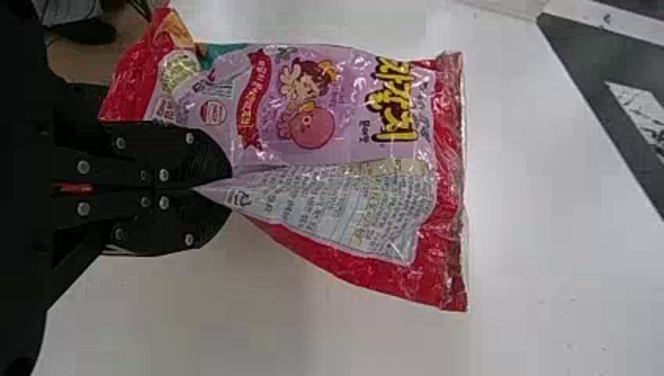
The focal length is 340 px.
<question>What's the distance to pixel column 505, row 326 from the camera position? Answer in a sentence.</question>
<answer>It's 272 millimetres away.</answer>
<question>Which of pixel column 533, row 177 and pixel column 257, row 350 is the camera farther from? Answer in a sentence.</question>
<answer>Pixel column 533, row 177 is further away.</answer>
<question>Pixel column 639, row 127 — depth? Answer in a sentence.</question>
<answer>The depth is 2100 millimetres.</answer>
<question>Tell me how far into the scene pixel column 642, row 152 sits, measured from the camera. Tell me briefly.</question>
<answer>Close to 1943 millimetres.</answer>
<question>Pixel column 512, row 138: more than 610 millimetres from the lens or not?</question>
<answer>no</answer>
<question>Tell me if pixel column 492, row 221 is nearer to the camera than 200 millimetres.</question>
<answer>no</answer>
